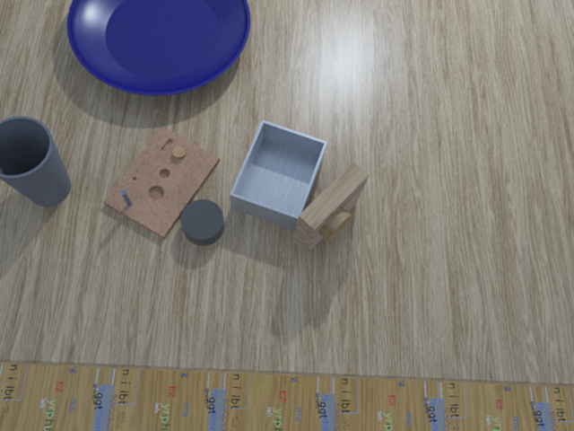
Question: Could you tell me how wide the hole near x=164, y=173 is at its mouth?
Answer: 1.3 cm

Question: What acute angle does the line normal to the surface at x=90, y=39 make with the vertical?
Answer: 28°

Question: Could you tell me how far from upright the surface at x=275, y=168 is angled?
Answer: 90°

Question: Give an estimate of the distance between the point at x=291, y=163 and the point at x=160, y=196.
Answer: 17.3 cm

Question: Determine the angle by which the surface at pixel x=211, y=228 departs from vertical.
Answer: 90°

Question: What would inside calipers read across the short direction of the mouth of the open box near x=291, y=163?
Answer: 8.1 cm

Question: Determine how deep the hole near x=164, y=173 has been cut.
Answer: 0.5 cm

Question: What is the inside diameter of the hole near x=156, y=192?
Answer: 2.0 cm

